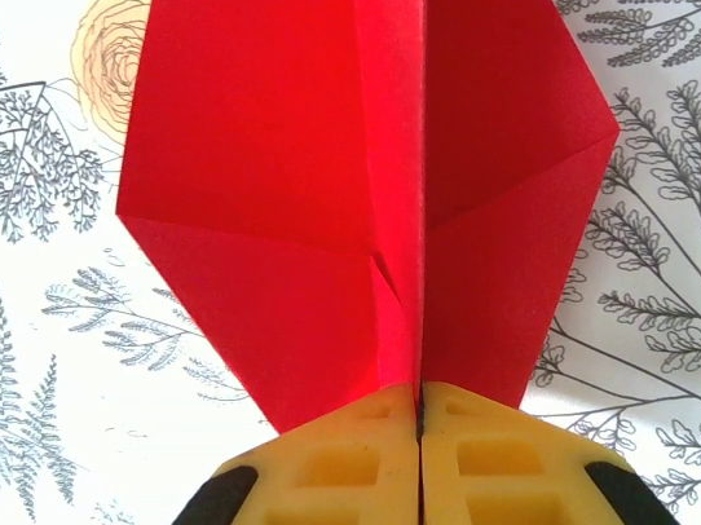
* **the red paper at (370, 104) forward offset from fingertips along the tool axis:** 0.026 m
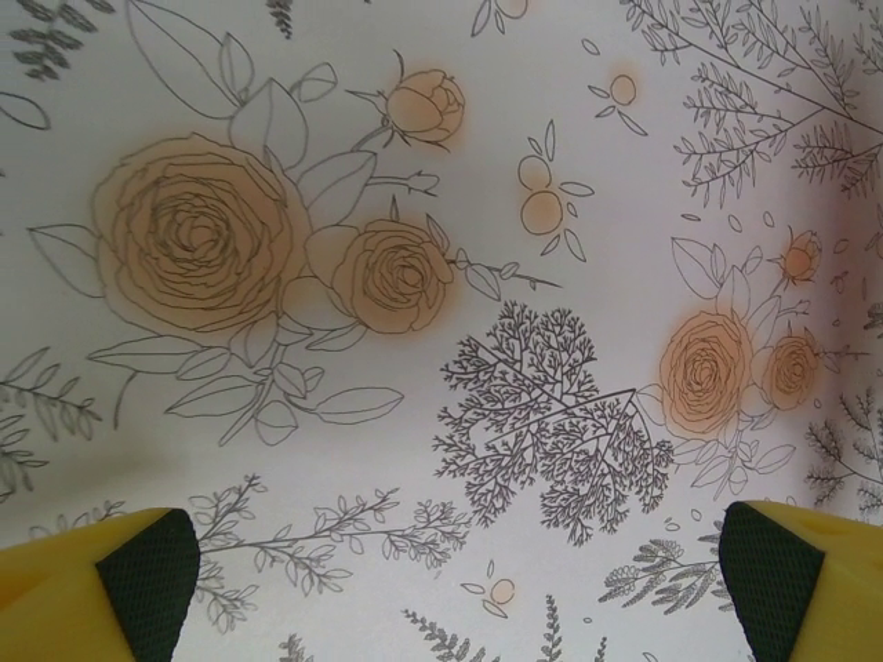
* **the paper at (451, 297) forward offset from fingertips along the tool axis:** 0.052 m
